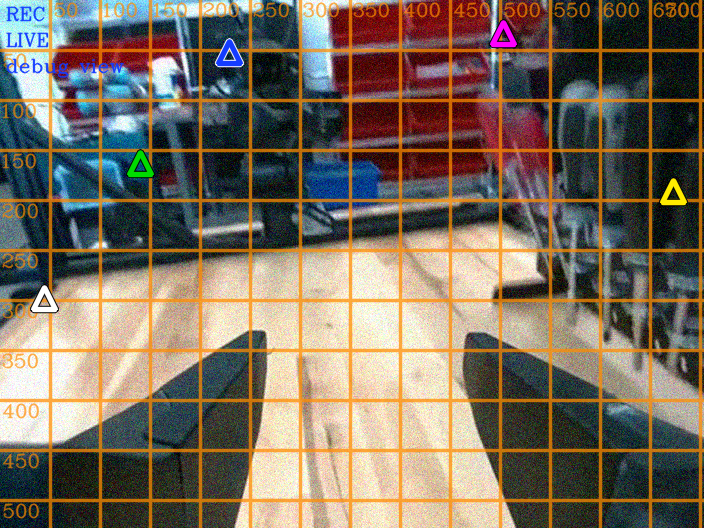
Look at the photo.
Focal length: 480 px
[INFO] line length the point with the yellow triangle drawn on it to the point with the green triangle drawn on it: 246.1 cm
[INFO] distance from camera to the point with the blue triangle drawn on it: 59.0 cm
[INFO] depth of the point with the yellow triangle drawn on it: 27.3 cm
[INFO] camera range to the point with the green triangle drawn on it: 233.8 cm
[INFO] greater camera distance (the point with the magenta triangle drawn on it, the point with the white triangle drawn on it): the point with the magenta triangle drawn on it
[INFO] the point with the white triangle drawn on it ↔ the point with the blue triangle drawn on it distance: 42.2 cm
